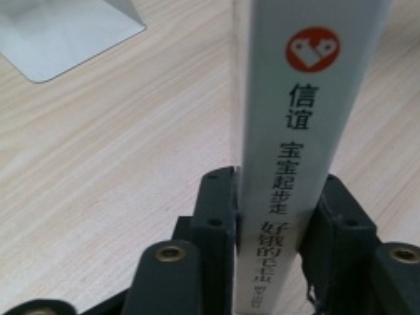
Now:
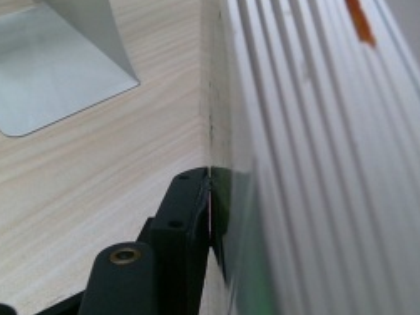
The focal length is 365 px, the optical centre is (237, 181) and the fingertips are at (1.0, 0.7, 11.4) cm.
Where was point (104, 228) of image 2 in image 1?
[127, 148]
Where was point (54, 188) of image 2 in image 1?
[80, 120]
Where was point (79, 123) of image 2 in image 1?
[95, 66]
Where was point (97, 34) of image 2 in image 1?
out of view
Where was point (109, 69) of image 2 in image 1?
[116, 18]
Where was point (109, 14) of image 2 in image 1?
out of view
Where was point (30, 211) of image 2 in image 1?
[63, 140]
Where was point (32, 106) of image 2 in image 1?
[52, 55]
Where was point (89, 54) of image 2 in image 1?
[96, 7]
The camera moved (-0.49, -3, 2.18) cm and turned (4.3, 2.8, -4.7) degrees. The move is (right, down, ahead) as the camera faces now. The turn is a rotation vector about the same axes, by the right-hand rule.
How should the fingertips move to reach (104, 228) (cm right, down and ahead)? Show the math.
In image 1: (127, 148)
Lens distortion: small
With the camera's turn undone = (127, 148) rotated by (-4.3, -2.8, 4.7) degrees = (110, 165)
Disparity in y = 165 - 228 = -63 px
Pixels from centre = 165 - 181 = -16 px
Depth = (focal length * move down - pixels from centre * move ahead) / disparity = (365 * (-3) - (-16) * 2.18) / (-63) = (-1095 - (-34.88)) / (-63) = -1060.12 / (-63) = 16.8 cm
Right of the camera = (x - centre x) * depth / focal length = (104 - 237) * 16.8 / 365 = -6.1 cm
Down from the camera = (y - centre y) * depth / focal length = (228 - 181) * 16.8 / 365 = 2.2 cm
From the fingertips = (right, down, depth) - fingertips = (-6.1, 2.2, 16.8) - (1.0, 0.7, 11.4) = (-7.1, 1.5, 5.4) cm
Would closing now pinch that exact spot? no
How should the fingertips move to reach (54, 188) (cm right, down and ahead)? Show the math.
In image 1: (80, 120)
Lens distortion: small
With the camera's turn undone = (80, 120) rotated by (-4.3, -2.8, 4.7) degrees = (65, 133)
Disparity in y = 133 - 188 = -55 px
Pixels from centre = 133 - 181 = -48 px
Depth = (focal length * move down - pixels from centre * move ahead) / disparity = (365 * (-3) - (-48) * 2.18) / (-55) = (-1095 - (-104.64)) / (-55) = -990.36 / (-55) = 18.0 cm
Right of the camera = (x - centre x) * depth / focal length = (54 - 237) * 18.0 / 365 = -9.0 cm
Down from the camera = (y - centre y) * depth / focal length = (188 - 181) * 18.0 / 365 = 0.3 cm
From the fingertips = (right, down, depth) - fingertips = (-9.0, 0.3, 18.0) - (1.0, 0.7, 11.4) = (-10.0, -0.4, 6.6) cm
Would closing now pinch that exact spot? no
